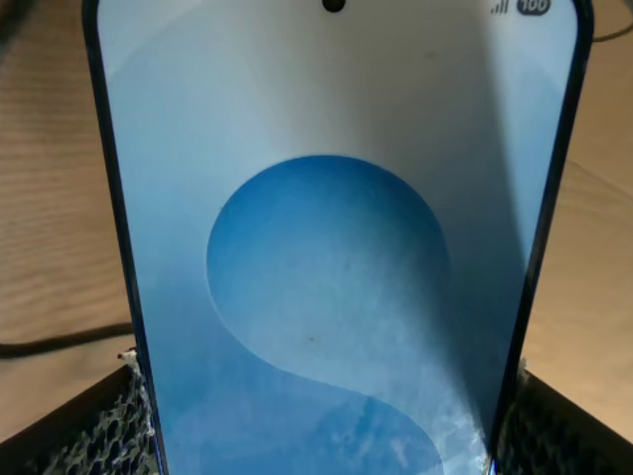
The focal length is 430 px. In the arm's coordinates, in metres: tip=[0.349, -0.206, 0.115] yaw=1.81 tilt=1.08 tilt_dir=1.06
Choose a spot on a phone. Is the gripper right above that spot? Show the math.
Phone: pixel (335, 131)
Going straight down, the gripper lands at: (327, 389)
Gap right in the image ~ 0.029 m
Gap up in the image ~ 0.044 m
Image right, in the arm's axes = (cos(yaw), sin(yaw)) = (cos(1.81), sin(1.81)) = (-0.237, 0.972)
Image up, in the arm's axes = (-sin(yaw), cos(yaw)) = (-0.972, -0.237)
Move = gap right * image right + gap up * image up = 0.029 * (-0.237, 0.972) + 0.044 * (-0.972, -0.237) = (-0.050, 0.018) m
Target = tip + move = (0.349, -0.206) + (-0.050, 0.018) = (0.299, -0.188) m
Distance to move = sqrt((-0.050)**2 + 0.018**2) = 0.053 m
Lined up (within 0.02 m)? 0.053 >= 0.02, so no
